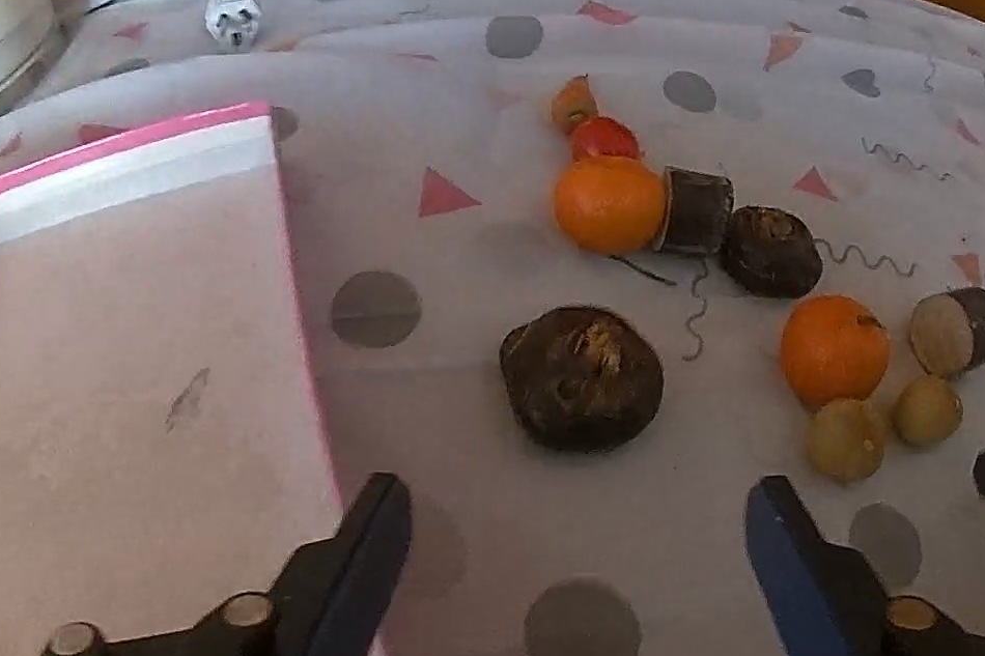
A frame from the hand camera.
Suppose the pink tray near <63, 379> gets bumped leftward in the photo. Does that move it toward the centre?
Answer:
no
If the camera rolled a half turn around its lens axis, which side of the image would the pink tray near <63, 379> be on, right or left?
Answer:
right
